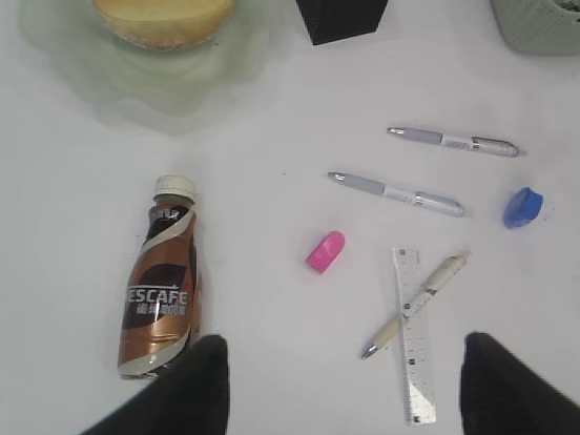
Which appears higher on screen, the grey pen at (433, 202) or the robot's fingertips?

the grey pen at (433, 202)

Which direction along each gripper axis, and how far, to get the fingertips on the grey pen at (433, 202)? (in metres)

right by 0.089 m; down by 0.079 m; forward by 0.380 m

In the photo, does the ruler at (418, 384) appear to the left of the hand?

no

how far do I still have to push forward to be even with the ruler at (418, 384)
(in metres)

0.285 m

